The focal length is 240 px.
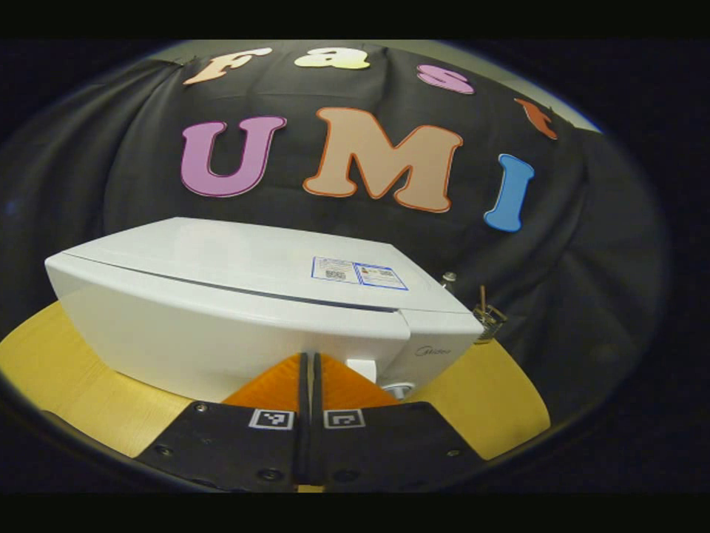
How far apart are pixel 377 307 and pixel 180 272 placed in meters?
0.143

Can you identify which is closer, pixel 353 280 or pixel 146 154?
pixel 353 280

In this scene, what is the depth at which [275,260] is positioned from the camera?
7.89 inches

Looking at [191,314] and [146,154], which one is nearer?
[191,314]

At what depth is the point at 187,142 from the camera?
1.414 ft

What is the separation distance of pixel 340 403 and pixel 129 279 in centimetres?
16.0

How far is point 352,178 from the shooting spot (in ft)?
1.688

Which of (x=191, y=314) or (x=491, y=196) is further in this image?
(x=491, y=196)

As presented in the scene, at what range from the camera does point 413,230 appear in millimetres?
577

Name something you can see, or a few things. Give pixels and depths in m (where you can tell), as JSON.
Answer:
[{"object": "white microwave oven", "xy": [251, 296], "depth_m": 0.134}, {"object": "white handle", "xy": [361, 368]}]

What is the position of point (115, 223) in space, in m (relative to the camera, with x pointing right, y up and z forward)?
(-0.734, 0.167, 0.434)

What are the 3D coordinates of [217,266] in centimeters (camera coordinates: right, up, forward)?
(-10.5, 0.0, 15.8)

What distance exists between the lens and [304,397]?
89 mm

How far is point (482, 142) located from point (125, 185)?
1045 millimetres

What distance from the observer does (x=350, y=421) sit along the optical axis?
6.9 cm

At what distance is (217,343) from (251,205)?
48.0 cm

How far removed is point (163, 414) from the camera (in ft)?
0.500

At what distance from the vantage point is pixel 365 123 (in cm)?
46.6
